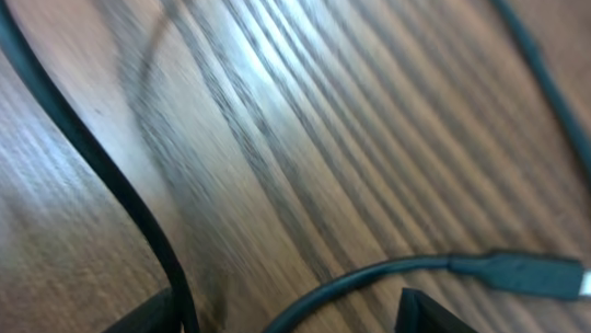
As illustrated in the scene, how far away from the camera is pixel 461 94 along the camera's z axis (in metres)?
0.11

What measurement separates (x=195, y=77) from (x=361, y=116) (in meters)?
0.06

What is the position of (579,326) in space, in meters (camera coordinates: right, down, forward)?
(0.083, 0.047, 0.101)

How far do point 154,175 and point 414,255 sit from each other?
0.285ft

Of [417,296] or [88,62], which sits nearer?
[417,296]

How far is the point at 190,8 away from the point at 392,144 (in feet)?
0.28

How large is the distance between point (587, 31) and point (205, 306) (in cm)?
15.0

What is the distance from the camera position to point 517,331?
10.2 cm

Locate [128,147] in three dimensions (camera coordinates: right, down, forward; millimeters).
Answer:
(-56, -6, 120)

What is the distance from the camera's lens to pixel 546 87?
0.11 m

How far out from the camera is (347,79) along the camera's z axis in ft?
0.39

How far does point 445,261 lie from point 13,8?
0.17 meters

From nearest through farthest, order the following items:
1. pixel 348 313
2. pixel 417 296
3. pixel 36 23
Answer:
1. pixel 417 296
2. pixel 348 313
3. pixel 36 23

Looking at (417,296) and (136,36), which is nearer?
(417,296)

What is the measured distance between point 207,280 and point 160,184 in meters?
0.04

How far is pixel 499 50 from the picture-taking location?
115mm

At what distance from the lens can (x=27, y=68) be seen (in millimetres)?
126

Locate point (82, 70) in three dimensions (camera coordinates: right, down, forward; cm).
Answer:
(-7.5, -3.4, 12.5)

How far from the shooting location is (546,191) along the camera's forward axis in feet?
0.35

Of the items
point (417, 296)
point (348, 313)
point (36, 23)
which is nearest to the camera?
point (417, 296)

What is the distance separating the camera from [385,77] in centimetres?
11.6

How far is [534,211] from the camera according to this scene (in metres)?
0.11

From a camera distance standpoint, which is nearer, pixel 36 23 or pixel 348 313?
pixel 348 313
